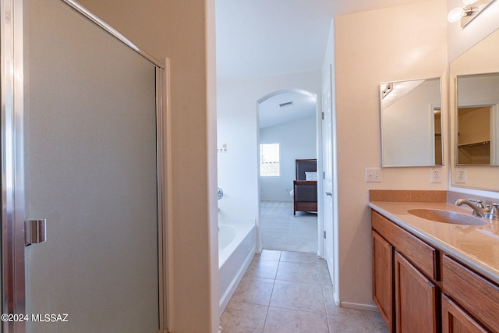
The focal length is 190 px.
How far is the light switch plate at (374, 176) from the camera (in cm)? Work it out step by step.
Endpoints: (365, 175), (381, 175)
Actual span ≈ 13.2 cm
Span in pixels = 381 - 365 = 16 px
Depth = focal length * actual span / span in pixels = 190 * 13.2 / 16 = 156.8 cm
